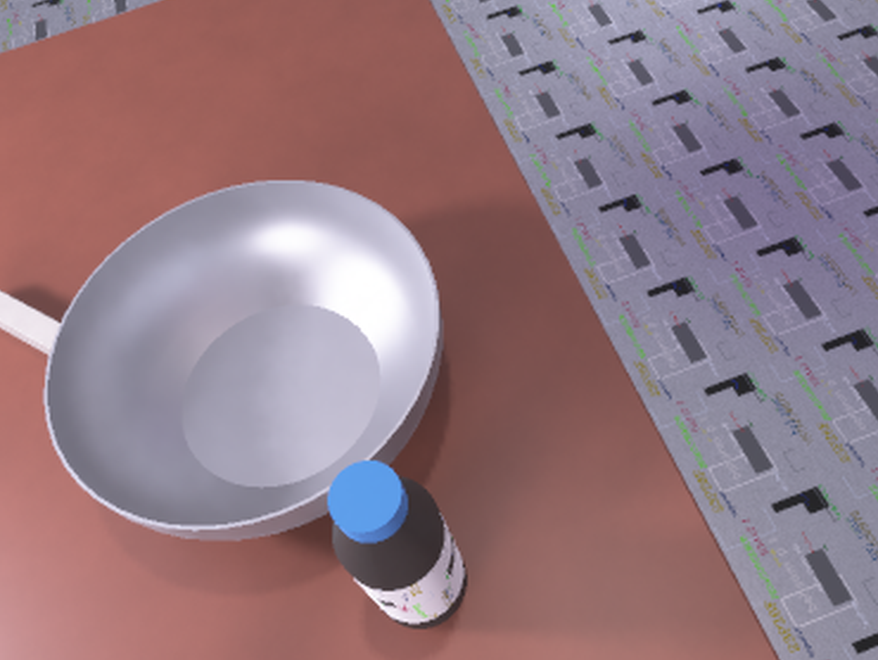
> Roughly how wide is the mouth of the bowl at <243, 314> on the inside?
21.5 centimeters
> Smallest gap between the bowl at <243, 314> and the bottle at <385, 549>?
1.6 centimeters
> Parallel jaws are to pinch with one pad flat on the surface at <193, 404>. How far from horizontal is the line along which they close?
89 deg
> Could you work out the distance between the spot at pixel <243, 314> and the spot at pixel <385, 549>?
25.0 centimeters
